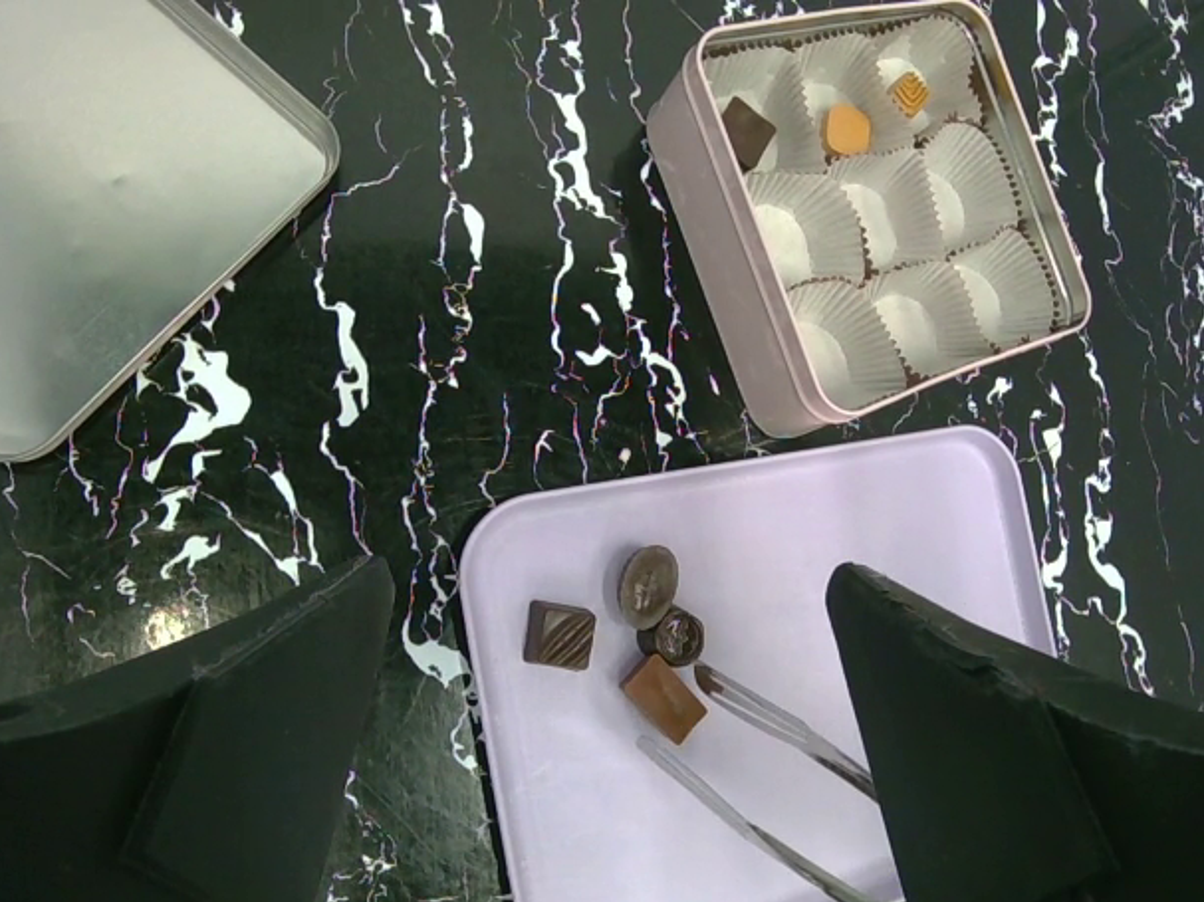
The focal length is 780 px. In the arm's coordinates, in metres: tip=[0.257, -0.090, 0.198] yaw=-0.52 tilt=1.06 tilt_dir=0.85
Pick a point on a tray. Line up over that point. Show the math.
Tray: at (619, 863)
Going straight down, the gripper lands at: (464, 593)
Gap right in the image ≈ 0.073 m
Gap up in the image ≈ -0.114 m
Image right, in the arm's axes = (cos(yaw), sin(yaw)) = (cos(-0.52), sin(-0.52)) = (0.868, -0.497)
Image up, in the arm's axes = (-sin(yaw), cos(yaw)) = (0.497, 0.868)
Move = gap right × image right + gap up × image up = 0.073 × (0.868, -0.497) + (-0.114) × (0.497, 0.868) = (0.007, -0.135) m
Target = tip + move = (0.257, -0.090) + (0.007, -0.135) = (0.264, -0.225) m
Length of the move = √(0.007² + (-0.135)²) = 0.135 m
Lined up to begin with (within 0.02 m)? 0.135 ≥ 0.02, so no
